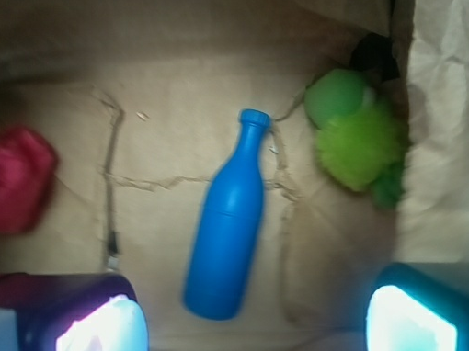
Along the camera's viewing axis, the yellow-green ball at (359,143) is 143 mm out.
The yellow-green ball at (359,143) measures 40 mm across.
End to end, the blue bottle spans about 110 mm.
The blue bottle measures 31 mm across.
